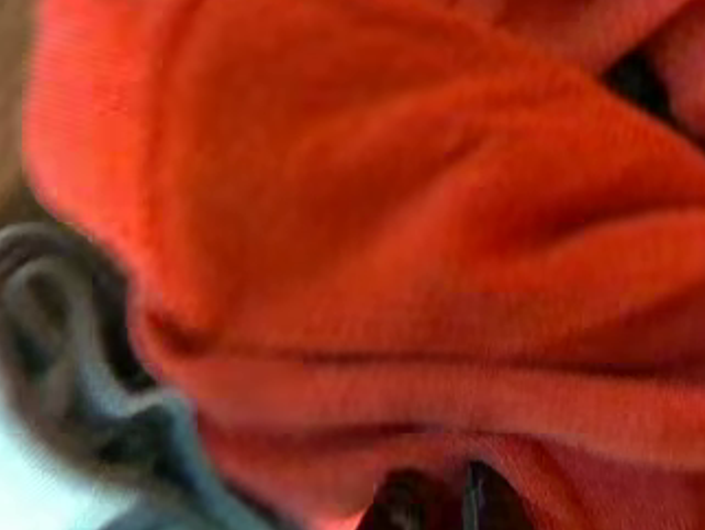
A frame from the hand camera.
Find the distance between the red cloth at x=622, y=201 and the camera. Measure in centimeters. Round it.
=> Approximately 7 centimeters.
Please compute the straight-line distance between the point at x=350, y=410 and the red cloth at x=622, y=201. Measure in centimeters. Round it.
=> Approximately 4 centimeters.
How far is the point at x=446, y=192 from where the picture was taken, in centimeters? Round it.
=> Approximately 8 centimeters.
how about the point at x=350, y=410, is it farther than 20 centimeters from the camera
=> No.
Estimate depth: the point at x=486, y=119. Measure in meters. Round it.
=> Approximately 0.08 meters.
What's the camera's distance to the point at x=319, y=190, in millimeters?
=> Approximately 82 millimeters.
